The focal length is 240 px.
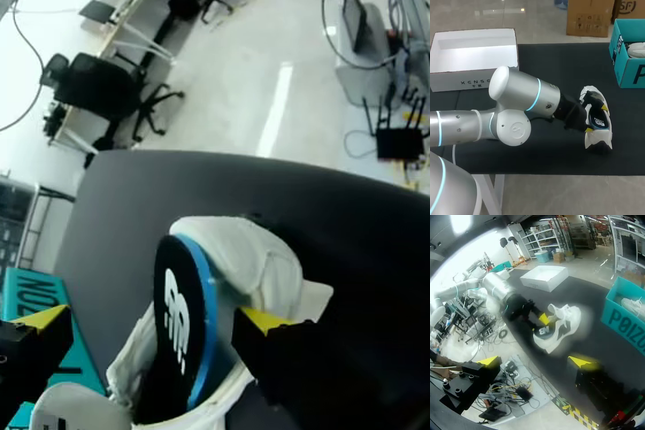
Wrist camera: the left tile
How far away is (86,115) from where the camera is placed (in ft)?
7.46

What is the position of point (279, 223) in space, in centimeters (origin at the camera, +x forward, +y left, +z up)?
(20.7, -5.6, -0.7)

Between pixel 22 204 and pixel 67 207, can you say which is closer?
pixel 22 204

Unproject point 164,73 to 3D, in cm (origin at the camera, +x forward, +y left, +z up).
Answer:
(229.1, 46.2, 155.6)

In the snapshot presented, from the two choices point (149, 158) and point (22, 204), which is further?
point (22, 204)

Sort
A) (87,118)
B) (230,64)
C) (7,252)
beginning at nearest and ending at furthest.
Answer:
(230,64) → (7,252) → (87,118)

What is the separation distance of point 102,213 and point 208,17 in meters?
2.72

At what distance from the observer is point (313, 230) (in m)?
0.18

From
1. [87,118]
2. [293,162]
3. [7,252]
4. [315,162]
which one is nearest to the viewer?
[293,162]

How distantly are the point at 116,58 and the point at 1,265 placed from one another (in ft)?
7.77

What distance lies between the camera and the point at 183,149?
5.480ft

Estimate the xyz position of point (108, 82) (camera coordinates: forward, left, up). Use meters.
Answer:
(1.470, 0.725, 0.996)

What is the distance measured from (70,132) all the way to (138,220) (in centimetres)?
208.8

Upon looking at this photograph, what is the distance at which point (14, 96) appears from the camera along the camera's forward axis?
5.588ft

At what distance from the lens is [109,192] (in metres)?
0.47

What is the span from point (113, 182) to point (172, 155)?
194 mm

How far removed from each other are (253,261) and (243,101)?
1477 mm

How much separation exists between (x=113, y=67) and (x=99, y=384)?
6.143ft

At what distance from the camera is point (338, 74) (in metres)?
0.67

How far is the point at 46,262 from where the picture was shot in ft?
8.01

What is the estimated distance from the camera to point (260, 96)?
1307mm

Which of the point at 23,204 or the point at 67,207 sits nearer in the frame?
the point at 23,204

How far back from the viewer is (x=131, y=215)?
382mm
